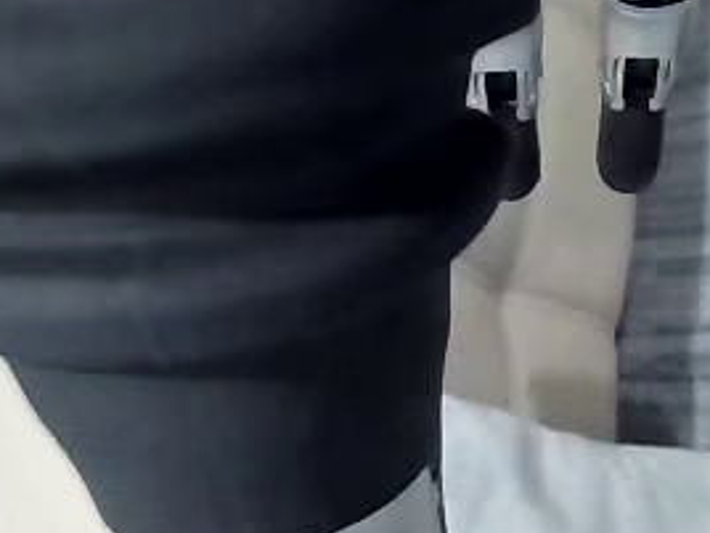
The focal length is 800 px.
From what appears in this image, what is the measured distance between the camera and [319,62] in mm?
51

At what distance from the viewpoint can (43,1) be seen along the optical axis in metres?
0.050

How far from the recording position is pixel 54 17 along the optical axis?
5.1cm

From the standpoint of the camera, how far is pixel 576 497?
35.8cm

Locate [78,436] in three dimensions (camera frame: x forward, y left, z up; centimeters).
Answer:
(6.5, 2.1, -1.3)

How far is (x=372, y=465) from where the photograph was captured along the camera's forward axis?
0.213ft

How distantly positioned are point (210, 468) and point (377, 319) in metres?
0.017

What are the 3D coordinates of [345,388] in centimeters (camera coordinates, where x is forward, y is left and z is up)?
(6.1, 0.1, -0.9)

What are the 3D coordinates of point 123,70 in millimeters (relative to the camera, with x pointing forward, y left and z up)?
(51, 13, 11)

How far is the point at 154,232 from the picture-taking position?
0.056 m

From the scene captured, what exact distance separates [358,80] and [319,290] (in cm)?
1.4

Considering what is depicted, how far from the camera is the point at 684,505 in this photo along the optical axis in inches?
14.94

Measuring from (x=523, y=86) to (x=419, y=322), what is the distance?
101 millimetres

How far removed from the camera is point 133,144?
5.3cm

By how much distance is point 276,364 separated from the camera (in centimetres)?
5.9
